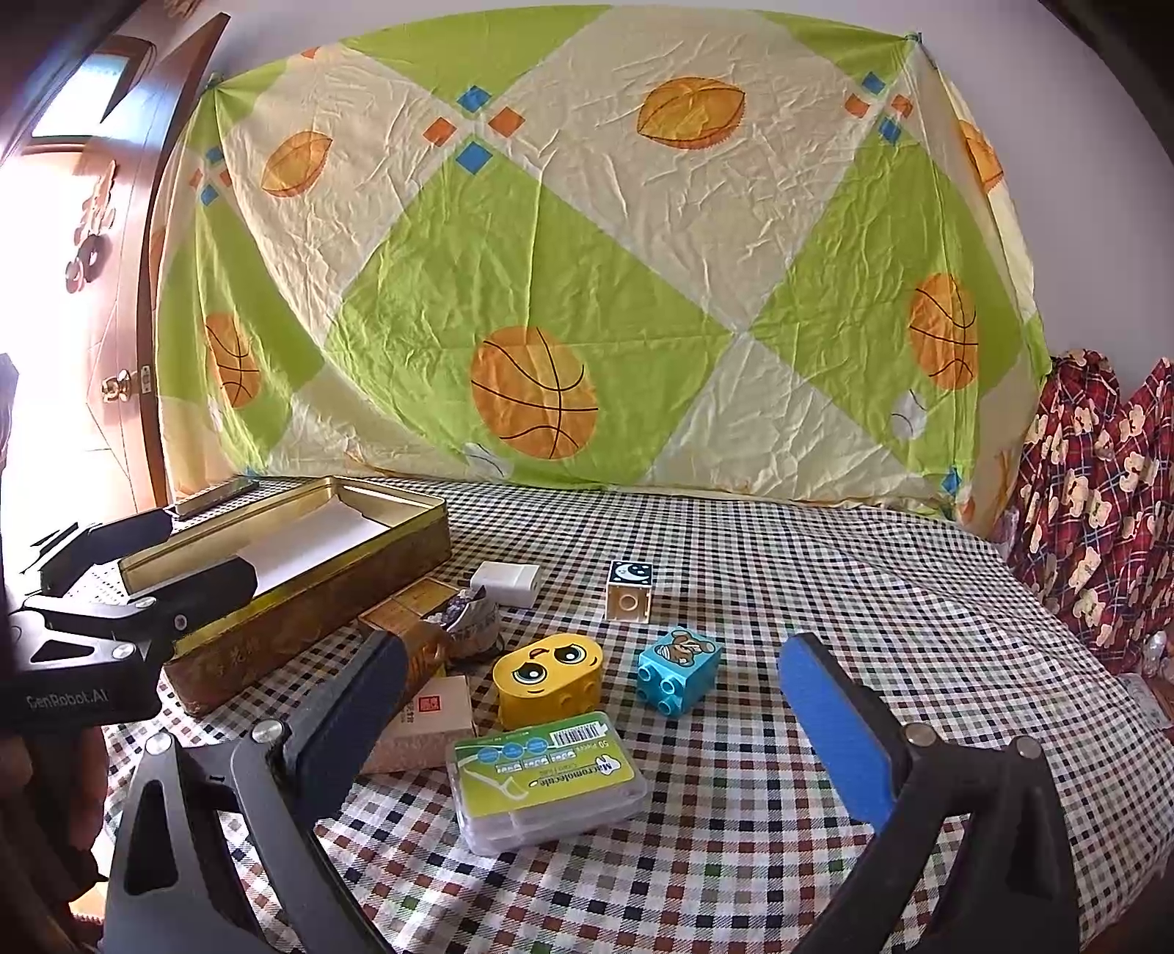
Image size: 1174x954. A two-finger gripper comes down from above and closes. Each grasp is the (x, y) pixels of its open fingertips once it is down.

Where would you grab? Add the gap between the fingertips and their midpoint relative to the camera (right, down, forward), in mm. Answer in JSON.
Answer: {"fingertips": [[632, 665], [711, 710]], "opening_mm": 57, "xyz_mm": [44, 102, 238]}

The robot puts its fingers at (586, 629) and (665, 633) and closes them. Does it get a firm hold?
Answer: No

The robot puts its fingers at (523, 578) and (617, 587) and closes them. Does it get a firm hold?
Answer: No

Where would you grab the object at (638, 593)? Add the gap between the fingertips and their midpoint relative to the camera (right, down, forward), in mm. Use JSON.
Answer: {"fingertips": [[594, 597], [664, 602]], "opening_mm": 52, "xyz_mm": [27, 70, 326]}

